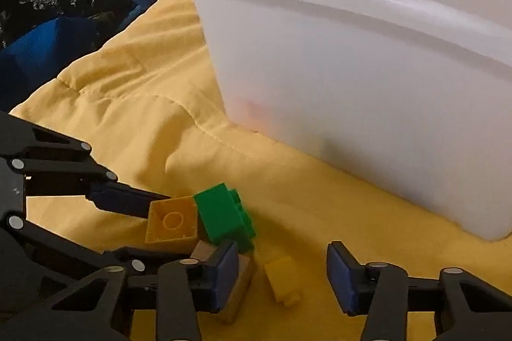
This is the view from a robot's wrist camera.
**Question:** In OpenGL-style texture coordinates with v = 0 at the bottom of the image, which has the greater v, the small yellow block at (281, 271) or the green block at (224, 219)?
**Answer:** the green block

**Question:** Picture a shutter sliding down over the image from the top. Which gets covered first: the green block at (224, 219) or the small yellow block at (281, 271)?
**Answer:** the green block

